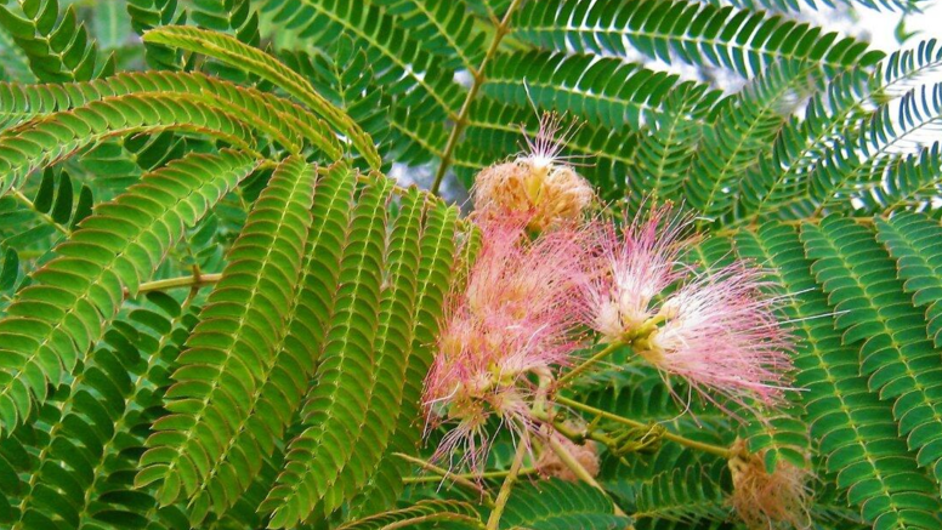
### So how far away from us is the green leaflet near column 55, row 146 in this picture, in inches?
About 14.8 in from the camera.

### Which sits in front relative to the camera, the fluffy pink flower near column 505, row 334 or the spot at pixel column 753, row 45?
Going with the fluffy pink flower near column 505, row 334.

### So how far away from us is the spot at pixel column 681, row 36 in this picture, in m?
About 0.541 m.

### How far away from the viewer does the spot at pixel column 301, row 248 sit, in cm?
Estimated at 39.0 cm.

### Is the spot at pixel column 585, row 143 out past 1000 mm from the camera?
nope

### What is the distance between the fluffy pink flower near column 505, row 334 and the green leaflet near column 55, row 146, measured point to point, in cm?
About 13.6 cm apart.

